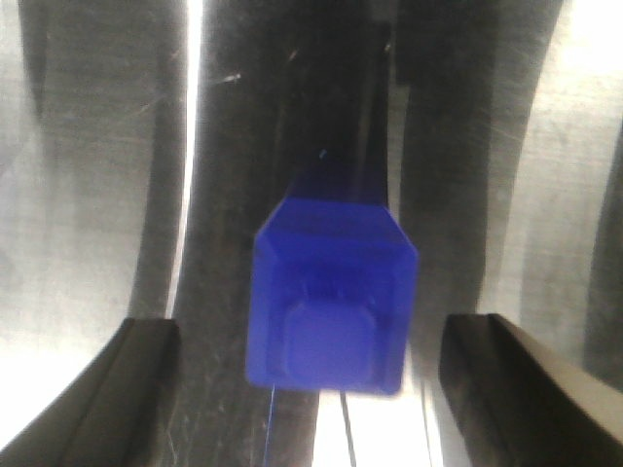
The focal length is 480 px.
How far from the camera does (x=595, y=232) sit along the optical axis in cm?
19.6

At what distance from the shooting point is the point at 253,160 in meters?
0.20

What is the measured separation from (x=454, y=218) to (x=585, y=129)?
6.1 cm

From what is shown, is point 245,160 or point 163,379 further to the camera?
point 245,160

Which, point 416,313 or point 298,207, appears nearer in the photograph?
point 298,207

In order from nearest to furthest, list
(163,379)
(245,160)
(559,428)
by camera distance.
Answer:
(559,428) → (163,379) → (245,160)

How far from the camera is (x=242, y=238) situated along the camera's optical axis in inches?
7.94

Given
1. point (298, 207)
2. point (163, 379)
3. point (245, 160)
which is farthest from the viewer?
point (245, 160)

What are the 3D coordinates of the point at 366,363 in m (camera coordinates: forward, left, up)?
(0.125, -0.015, -0.038)

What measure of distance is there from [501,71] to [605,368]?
0.430 feet

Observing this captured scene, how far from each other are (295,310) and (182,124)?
0.10m

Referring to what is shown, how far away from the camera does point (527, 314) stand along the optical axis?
0.20 meters

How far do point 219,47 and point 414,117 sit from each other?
0.267ft

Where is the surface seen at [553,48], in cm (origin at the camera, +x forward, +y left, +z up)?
(18.7, -9.3, 6.5)

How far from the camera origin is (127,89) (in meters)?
0.19

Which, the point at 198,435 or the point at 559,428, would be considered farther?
the point at 198,435

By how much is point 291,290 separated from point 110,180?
113 mm

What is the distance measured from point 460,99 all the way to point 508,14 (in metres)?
0.04

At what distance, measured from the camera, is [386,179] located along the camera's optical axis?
19.6 centimetres

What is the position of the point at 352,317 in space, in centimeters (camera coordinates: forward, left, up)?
(12.3, -1.1, -2.6)

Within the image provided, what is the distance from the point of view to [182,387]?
0.700ft

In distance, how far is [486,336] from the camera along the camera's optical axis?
0.10 m

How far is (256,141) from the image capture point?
19.6cm
